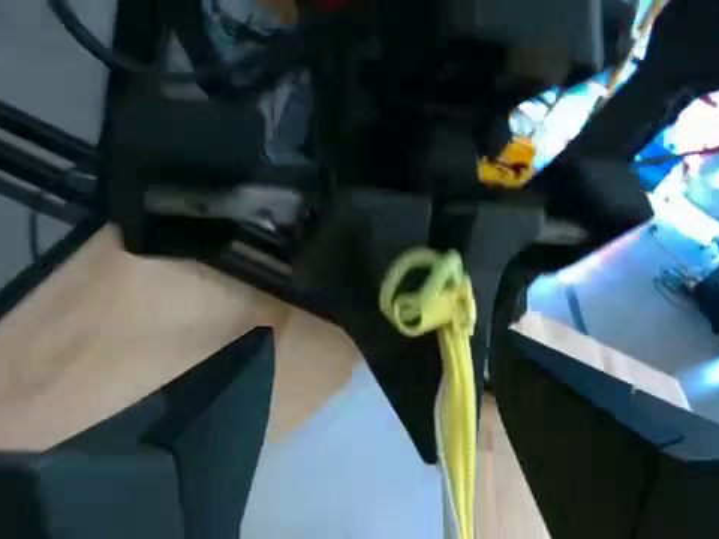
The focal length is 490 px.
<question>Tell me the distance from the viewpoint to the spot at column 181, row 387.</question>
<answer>About 7.3 cm</answer>
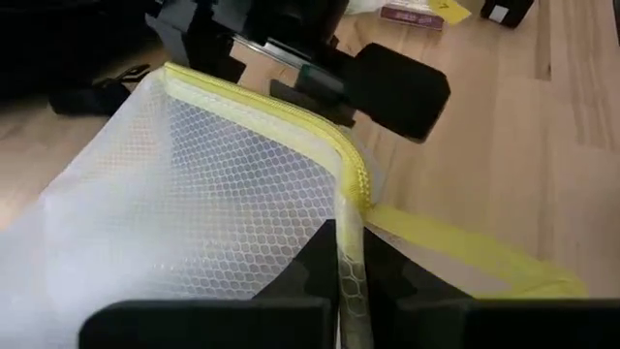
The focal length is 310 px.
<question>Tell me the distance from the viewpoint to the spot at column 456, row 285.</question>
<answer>About 19.4 cm</answer>
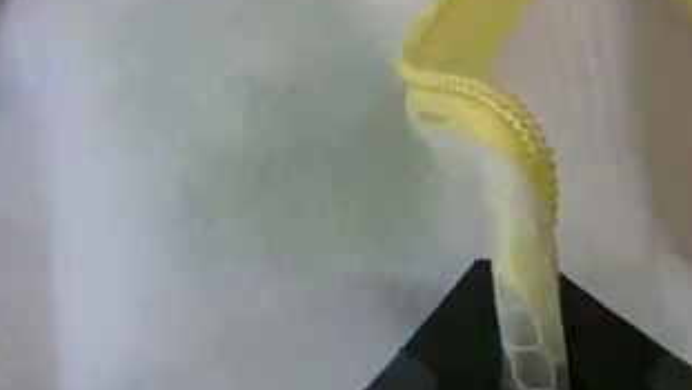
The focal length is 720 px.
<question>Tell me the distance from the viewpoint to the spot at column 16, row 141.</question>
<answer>About 19.4 cm</answer>
